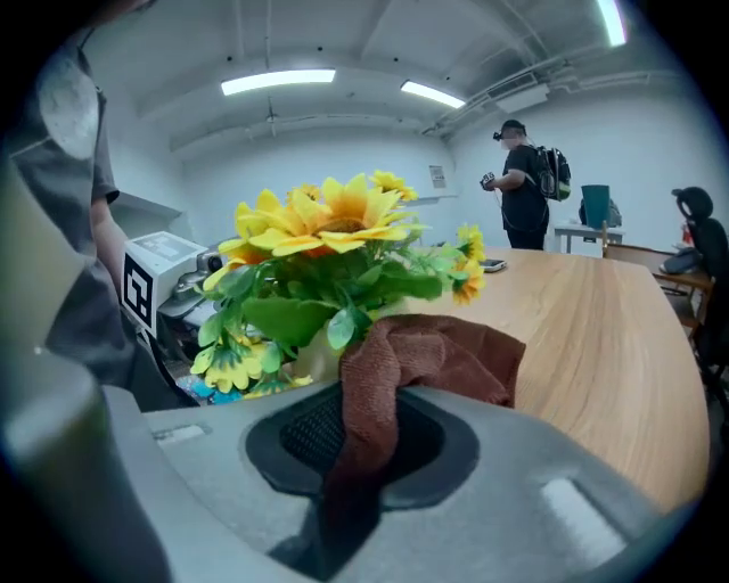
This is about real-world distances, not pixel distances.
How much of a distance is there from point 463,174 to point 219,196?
5.204m

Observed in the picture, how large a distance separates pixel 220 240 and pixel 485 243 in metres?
5.557

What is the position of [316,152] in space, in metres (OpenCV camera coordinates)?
(-0.920, -2.555, 2.522)

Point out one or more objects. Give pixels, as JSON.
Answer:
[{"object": "brown cloth", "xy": [439, 349]}]

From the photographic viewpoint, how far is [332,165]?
269.3 cm

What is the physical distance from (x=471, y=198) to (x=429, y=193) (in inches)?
43.12

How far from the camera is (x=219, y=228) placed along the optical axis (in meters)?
2.264

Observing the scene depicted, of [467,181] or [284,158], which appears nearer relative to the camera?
[284,158]

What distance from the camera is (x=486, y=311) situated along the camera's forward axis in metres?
0.221

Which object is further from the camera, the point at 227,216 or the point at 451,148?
the point at 451,148

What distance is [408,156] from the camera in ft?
10.201

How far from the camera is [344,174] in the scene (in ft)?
9.241

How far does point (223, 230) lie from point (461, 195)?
206.33 inches

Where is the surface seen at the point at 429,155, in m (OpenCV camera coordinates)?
(1.488, -3.239, 3.261)

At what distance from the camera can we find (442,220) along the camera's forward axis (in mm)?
3855

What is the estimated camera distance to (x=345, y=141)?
8.629ft

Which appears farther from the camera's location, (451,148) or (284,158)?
(451,148)

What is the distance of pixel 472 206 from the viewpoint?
11.757 feet
